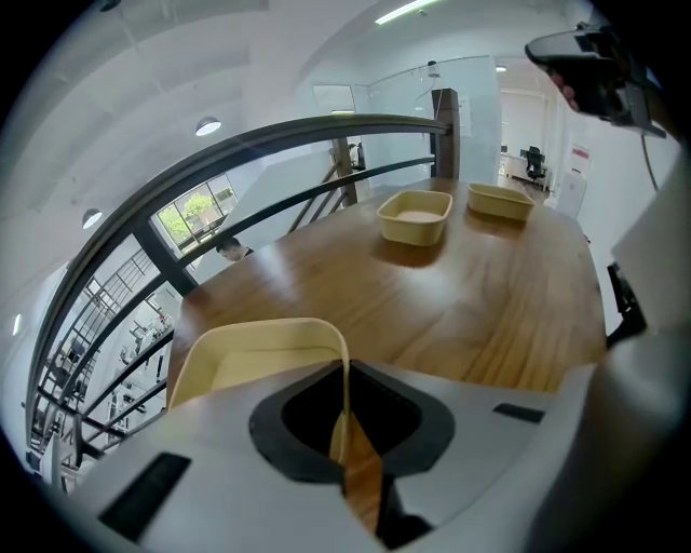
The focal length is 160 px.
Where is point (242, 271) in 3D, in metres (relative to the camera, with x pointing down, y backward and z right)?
(-0.018, -0.324, -0.223)

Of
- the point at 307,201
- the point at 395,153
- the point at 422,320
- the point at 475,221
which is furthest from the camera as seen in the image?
the point at 395,153

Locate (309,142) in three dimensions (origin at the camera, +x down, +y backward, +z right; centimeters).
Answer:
(-44.1, -42.2, -11.0)

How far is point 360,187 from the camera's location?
3.938m

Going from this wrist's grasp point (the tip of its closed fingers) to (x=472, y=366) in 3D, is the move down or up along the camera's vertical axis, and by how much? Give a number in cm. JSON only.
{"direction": "down", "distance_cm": 2.7}

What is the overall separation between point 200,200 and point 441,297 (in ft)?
18.314

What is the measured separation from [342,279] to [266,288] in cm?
13.4

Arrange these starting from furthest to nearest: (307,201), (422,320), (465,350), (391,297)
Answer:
(307,201) > (391,297) > (422,320) > (465,350)

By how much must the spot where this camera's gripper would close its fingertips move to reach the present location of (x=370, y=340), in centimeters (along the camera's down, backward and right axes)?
(1.0, -5.2, 2.0)

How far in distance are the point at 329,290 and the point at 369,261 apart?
8.0 centimetres

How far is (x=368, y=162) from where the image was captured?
3.509 m

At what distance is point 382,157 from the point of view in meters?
3.164

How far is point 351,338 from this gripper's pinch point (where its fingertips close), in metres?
0.060

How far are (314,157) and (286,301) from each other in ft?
7.681

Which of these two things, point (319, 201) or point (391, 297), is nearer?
point (391, 297)

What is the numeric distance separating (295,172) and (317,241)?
6.726 ft

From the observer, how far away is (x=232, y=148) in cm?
30.7

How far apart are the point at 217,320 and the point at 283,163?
2.161 m

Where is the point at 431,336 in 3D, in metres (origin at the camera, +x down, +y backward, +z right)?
(0.058, -0.149, 0.089)

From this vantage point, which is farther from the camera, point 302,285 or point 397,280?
point 302,285

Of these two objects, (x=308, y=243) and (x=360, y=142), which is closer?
(x=308, y=243)

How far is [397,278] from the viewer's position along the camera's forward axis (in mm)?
218

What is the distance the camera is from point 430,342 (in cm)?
14.5

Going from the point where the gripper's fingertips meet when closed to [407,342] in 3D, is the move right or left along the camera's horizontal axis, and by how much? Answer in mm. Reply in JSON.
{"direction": "right", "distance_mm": 56}

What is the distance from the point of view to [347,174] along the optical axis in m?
2.106

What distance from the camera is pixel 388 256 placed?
0.841 feet

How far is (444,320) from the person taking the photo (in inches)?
6.22
